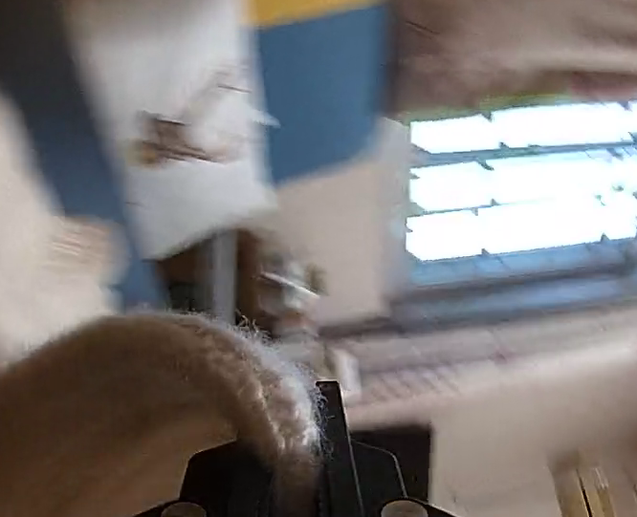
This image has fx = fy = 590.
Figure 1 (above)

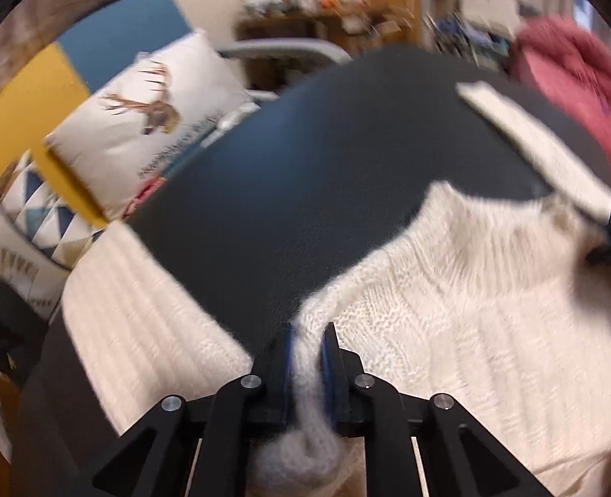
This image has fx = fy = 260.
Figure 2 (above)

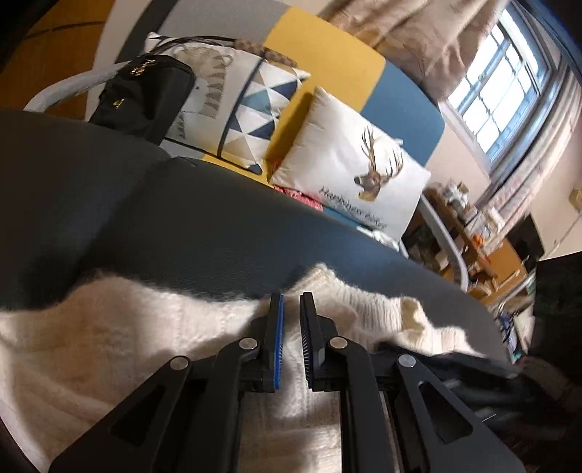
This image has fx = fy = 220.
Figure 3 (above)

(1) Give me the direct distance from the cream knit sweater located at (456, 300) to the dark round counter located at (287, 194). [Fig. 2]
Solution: 15 cm.
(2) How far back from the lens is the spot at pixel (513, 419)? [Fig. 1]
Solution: 273 cm.
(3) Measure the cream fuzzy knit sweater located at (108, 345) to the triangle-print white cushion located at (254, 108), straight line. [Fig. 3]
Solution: 56 cm.
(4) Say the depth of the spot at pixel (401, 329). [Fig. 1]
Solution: 199 cm.
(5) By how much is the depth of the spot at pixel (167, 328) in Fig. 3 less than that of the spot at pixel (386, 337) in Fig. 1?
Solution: 185 cm.
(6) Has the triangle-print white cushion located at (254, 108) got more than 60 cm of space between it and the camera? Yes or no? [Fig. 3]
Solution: No.
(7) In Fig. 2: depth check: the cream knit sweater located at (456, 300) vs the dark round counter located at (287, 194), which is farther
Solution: The dark round counter.
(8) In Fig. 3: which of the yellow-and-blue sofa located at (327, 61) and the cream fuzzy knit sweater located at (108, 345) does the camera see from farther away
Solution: The yellow-and-blue sofa.
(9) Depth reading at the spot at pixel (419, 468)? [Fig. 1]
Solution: 271 cm.
